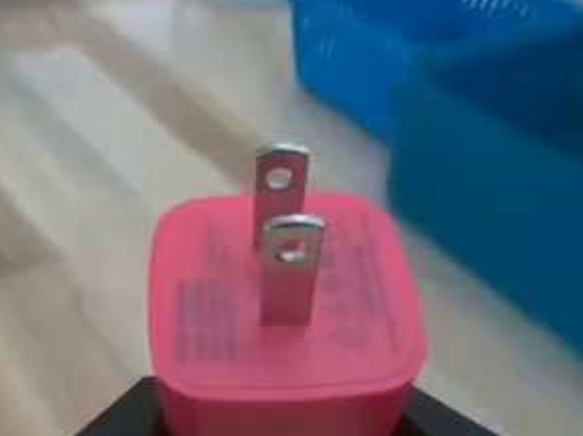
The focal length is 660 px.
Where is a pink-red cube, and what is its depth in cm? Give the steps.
Location: (279, 351)
Opposite edges: (153, 370), (420, 306)
Apparent size = √((420 - 153)² + (370 - 306)²) = 275 px
True size ≈ 3.5 cm
Depth = focal length · true size / apparent size = 660 · 3.5 / 275 = 8.4 cm
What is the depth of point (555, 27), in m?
0.337
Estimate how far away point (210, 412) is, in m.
0.078
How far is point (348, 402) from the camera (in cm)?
7.9
